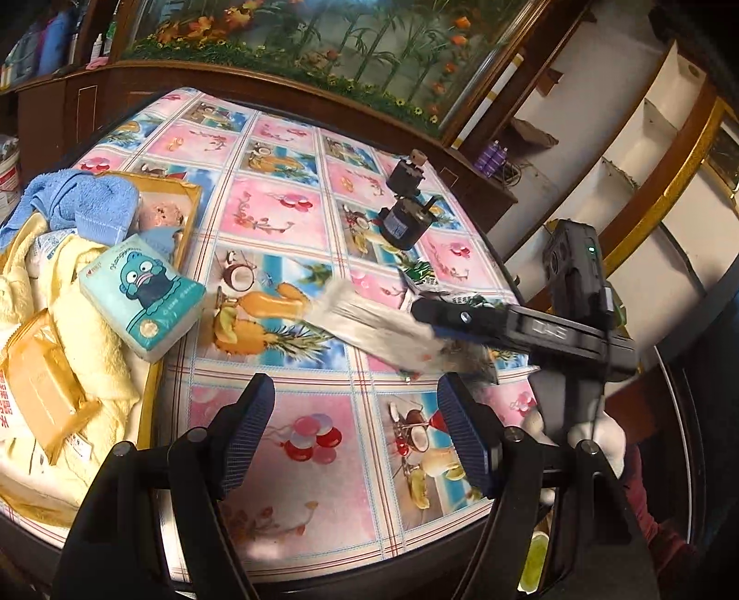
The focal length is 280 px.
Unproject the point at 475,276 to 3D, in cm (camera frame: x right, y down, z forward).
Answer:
(20.5, -4.6, 45.7)

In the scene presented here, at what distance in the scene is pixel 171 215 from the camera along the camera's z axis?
219 millimetres

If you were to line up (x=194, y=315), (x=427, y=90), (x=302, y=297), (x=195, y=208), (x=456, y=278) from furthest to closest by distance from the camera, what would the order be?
(x=427, y=90)
(x=456, y=278)
(x=302, y=297)
(x=195, y=208)
(x=194, y=315)

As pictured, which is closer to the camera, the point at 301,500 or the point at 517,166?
the point at 301,500

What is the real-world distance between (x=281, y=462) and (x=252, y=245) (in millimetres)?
211

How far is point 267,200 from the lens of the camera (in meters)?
0.34

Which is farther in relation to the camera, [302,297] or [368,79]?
[368,79]

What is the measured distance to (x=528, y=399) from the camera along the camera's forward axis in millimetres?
330

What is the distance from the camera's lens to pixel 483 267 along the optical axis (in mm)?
479

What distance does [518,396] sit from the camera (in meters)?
0.33

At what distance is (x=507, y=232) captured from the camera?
1.64 m

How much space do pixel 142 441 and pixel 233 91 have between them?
1.37 meters

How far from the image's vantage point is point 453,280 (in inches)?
16.81

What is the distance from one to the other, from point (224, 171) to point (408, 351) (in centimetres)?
33.4

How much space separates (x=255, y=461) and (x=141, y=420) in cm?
8.5

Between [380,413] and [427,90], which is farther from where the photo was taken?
[427,90]

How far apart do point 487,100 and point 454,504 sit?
6.148 feet

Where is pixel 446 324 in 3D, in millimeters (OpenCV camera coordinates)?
(60, 14, 180)

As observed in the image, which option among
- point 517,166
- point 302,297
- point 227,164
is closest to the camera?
point 302,297

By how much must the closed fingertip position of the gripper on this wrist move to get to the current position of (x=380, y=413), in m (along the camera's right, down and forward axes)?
(0.022, 0.060, 0.100)

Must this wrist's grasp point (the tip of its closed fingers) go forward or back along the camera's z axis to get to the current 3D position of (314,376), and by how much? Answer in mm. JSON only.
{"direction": "forward", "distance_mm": 95}

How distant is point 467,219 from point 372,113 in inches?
37.56

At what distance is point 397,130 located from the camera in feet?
4.10

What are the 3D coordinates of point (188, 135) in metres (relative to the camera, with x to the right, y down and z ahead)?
(-0.279, -0.280, 0.355)

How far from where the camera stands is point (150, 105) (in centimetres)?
34.5

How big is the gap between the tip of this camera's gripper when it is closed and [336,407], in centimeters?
10.1

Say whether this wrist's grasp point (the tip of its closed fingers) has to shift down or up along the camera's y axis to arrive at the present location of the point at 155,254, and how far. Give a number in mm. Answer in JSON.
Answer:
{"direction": "up", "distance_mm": 65}
